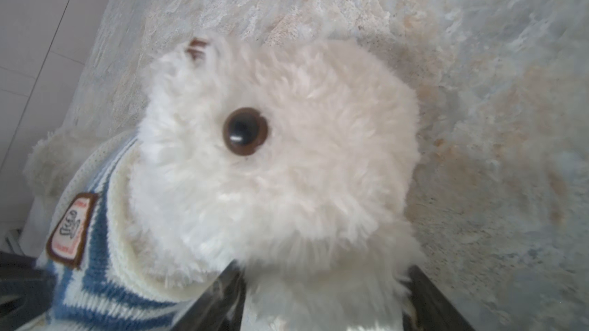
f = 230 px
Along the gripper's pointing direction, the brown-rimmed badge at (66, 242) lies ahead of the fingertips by 2.5cm.
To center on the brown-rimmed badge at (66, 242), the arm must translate left.
